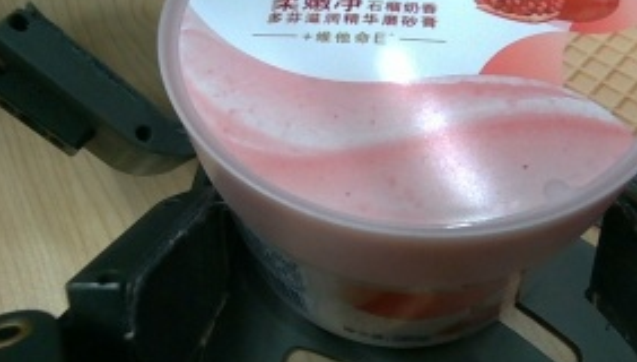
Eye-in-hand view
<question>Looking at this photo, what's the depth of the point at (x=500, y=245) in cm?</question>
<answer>6.2</answer>
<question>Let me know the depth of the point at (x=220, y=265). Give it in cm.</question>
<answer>8.9</answer>
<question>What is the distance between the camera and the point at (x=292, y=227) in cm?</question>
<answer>6.7</answer>
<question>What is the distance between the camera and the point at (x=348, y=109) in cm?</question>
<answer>7.0</answer>
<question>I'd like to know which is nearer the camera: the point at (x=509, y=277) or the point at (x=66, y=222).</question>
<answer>point at (x=509, y=277)</answer>
